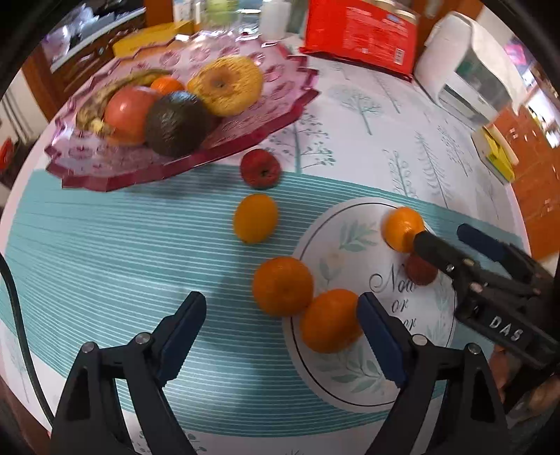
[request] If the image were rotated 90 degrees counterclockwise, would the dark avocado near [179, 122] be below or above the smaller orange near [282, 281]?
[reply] below
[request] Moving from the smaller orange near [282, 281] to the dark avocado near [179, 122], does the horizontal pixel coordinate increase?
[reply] no
